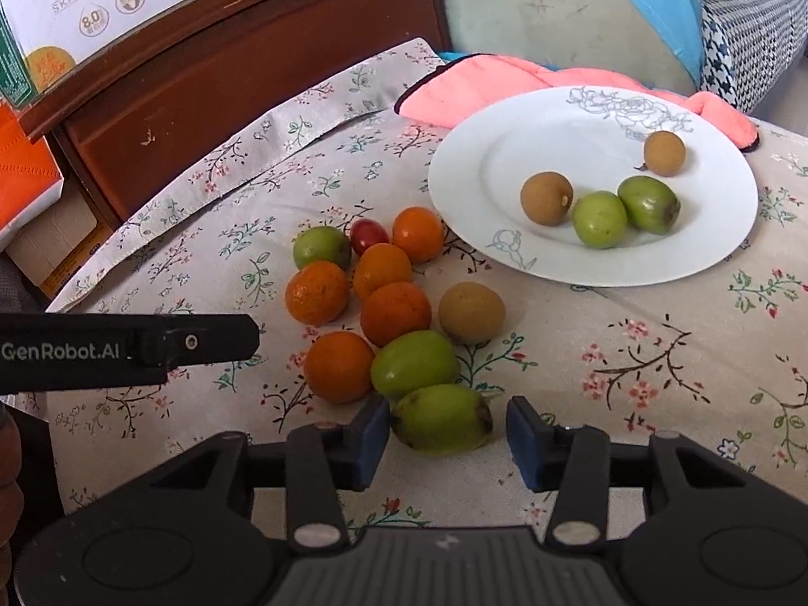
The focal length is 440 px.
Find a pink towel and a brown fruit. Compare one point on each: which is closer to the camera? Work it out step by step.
Pink towel: pixel (482, 83), depth ~ 34.1 cm
Brown fruit: pixel (471, 312), depth ~ 18.5 cm
Compare the depths: 18.5 < 34.1
Closer: brown fruit
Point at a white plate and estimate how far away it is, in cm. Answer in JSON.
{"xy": [511, 160], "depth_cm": 27.8}
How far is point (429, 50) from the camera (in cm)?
45.5
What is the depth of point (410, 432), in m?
0.139
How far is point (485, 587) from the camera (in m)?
0.046
